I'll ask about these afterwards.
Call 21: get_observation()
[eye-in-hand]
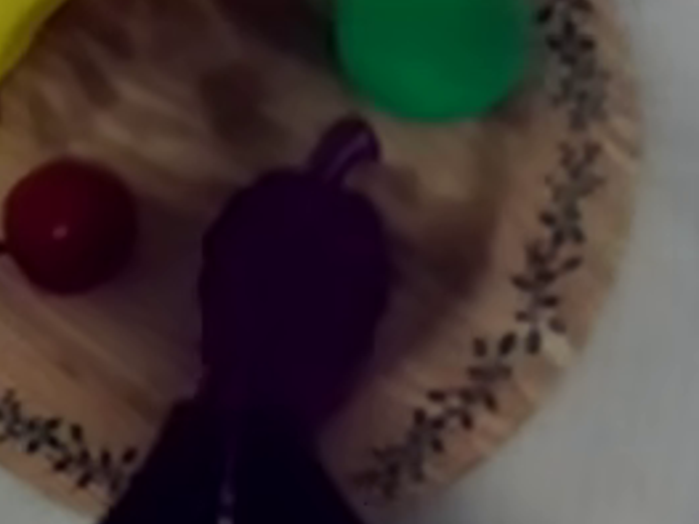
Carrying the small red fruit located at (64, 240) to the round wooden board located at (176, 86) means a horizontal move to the right in the frame.
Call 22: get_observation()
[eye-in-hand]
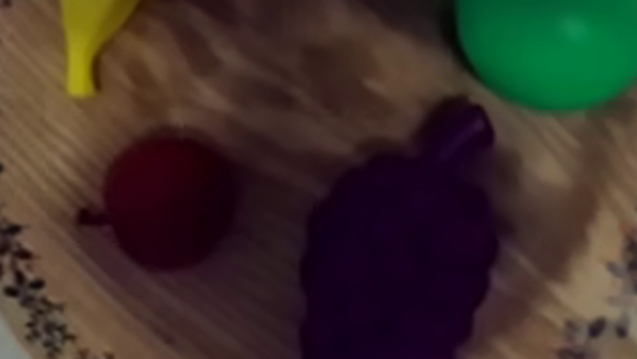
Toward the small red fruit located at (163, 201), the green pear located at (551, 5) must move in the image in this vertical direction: down.
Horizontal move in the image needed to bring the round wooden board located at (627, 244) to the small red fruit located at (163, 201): left.
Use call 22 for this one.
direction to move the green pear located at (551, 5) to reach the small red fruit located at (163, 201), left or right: left
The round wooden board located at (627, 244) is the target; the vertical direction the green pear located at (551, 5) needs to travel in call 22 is down.
